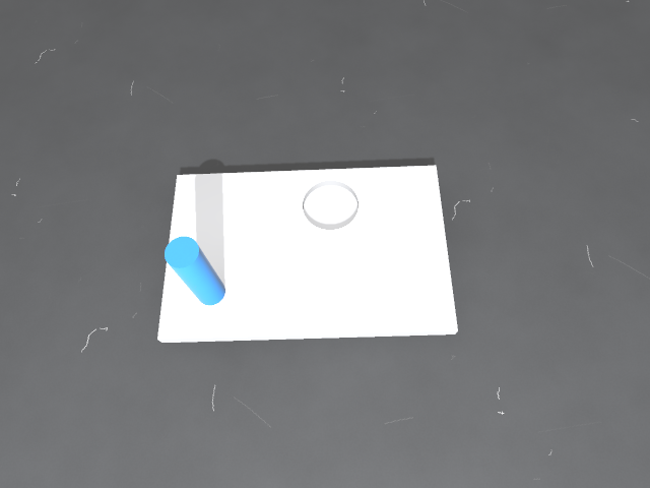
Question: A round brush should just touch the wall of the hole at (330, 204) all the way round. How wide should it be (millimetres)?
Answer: 33

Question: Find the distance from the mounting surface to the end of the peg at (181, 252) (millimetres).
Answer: 55

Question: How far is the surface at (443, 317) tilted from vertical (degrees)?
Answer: 90

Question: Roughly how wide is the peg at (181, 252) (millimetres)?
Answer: 16

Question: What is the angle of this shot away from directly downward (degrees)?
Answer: 24

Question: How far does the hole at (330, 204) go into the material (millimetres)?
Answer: 5

